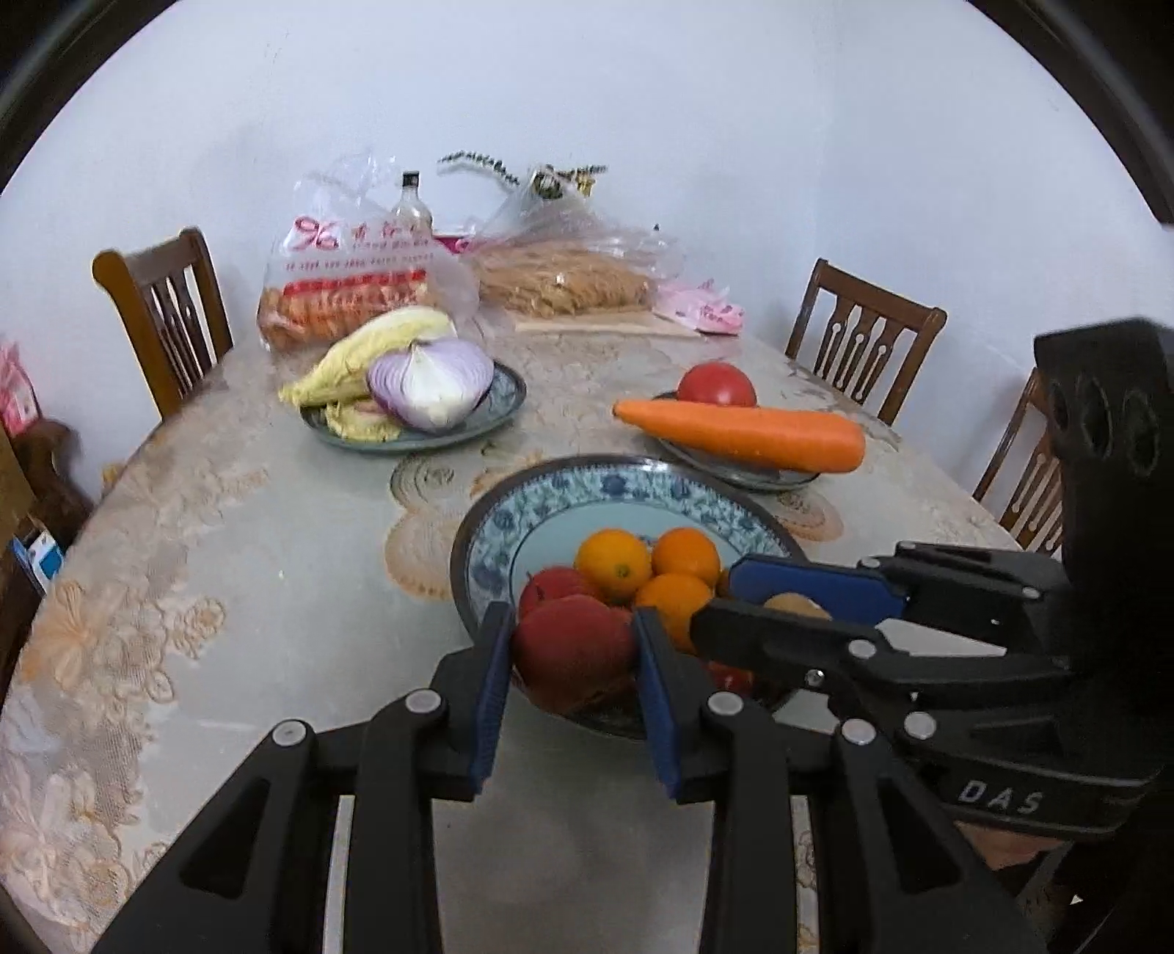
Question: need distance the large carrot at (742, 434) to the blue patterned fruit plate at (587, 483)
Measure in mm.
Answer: Around 108 mm, point to point.

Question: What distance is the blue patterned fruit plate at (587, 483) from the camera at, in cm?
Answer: Around 25.9 cm.

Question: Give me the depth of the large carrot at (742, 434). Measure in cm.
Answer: That's 27.4 cm.

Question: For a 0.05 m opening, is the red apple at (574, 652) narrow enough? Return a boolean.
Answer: true

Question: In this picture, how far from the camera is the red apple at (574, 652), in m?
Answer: Looks like 0.099 m.

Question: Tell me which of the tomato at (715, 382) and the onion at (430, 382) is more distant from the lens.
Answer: The tomato, by depth.

